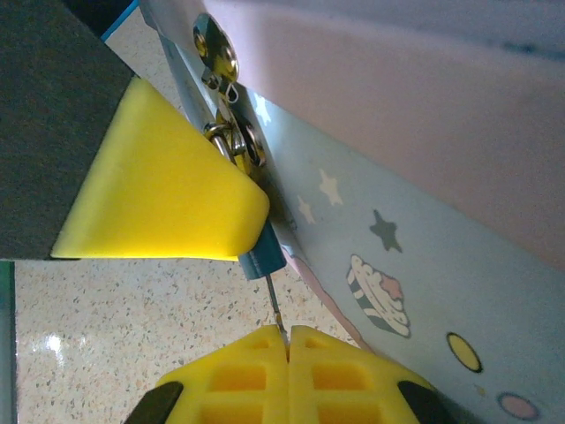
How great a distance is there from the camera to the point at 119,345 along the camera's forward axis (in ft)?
0.719

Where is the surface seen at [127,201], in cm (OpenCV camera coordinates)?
(-2.8, -0.2, 6.2)

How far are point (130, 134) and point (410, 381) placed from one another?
6.8 cm

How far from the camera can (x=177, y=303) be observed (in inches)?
8.28

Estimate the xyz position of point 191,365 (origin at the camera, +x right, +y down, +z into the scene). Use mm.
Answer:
(-19, 31, 70)

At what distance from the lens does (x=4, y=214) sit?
5.7cm

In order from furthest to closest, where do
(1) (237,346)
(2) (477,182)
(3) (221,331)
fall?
(3) (221,331) → (1) (237,346) → (2) (477,182)

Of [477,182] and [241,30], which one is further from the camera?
[241,30]

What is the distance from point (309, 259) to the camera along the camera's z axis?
0.089 meters

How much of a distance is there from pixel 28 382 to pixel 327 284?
27.5 cm

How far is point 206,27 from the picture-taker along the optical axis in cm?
6.9

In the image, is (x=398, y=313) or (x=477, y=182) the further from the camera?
(x=398, y=313)

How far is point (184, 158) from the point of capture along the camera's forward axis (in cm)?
6.6

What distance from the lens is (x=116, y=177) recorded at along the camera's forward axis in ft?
0.198

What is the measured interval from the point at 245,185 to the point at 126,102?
28 mm

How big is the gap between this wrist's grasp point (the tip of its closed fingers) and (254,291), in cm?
9.6

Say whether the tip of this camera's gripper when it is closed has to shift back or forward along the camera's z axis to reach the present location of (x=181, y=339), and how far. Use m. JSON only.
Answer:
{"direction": "forward", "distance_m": 0.104}

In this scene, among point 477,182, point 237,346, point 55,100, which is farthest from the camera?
point 237,346

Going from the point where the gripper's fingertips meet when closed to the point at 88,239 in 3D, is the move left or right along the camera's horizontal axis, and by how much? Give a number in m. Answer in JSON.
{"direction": "left", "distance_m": 0.035}

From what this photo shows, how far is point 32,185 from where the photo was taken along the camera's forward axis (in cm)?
5.7

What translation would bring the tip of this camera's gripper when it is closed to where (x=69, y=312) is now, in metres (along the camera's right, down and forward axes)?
(-0.166, 0.039, 0.169)

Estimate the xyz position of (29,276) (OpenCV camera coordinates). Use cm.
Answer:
(-23.5, 5.7, 31.6)

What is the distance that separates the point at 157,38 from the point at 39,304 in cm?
32.1

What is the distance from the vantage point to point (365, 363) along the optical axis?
7.0 centimetres

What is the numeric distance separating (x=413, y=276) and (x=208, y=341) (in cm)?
15.9

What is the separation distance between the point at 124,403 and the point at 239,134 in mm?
188
